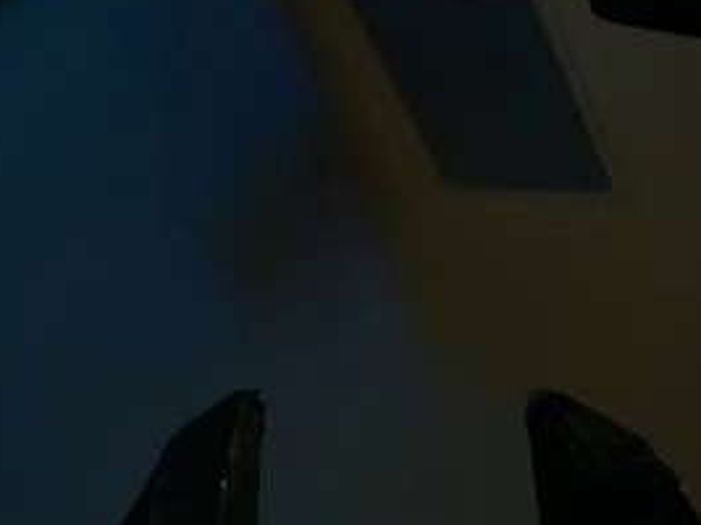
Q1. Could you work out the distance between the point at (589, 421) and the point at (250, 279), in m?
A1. 0.149

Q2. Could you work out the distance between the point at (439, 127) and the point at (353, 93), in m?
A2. 0.025

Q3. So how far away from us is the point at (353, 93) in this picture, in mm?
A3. 252

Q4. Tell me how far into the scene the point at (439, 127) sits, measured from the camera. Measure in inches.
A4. 10.4

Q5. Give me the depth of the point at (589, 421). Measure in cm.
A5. 9.8

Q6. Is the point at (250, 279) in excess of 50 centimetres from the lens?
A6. No.

